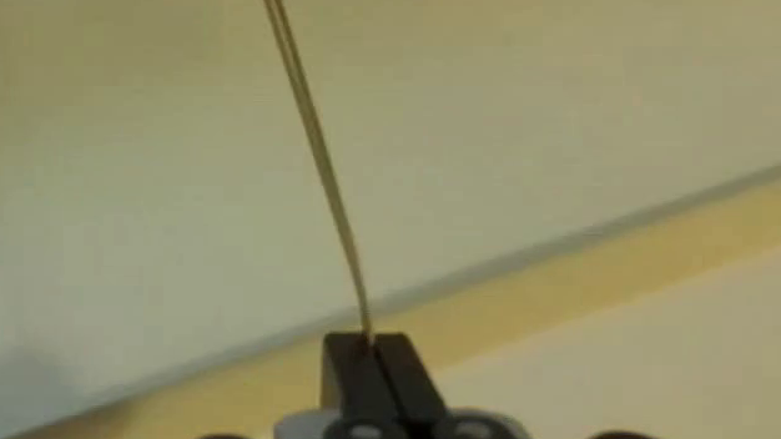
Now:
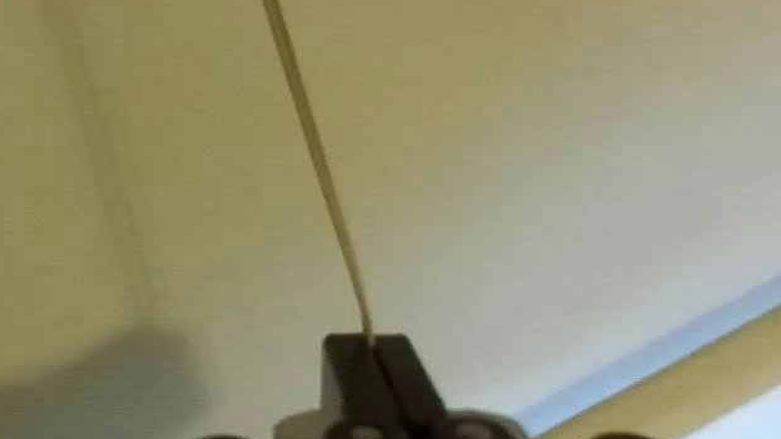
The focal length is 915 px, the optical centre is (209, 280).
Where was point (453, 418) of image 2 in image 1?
on the gripper
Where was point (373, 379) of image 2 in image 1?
on the gripper
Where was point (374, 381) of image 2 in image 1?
on the gripper
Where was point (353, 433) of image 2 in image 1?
on the gripper
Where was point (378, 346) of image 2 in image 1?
on the gripper
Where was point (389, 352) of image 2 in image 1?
on the gripper
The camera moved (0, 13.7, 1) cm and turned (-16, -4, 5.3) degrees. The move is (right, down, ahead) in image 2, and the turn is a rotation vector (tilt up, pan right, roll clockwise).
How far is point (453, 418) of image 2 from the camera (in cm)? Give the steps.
Match in image 1: it moves with the camera, so can't triangulate
Estimated depth ≈ 13.2 cm
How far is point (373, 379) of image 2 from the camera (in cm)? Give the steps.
Match in image 1: it moves with the camera, so can't triangulate
Estimated depth ≈ 14.7 cm
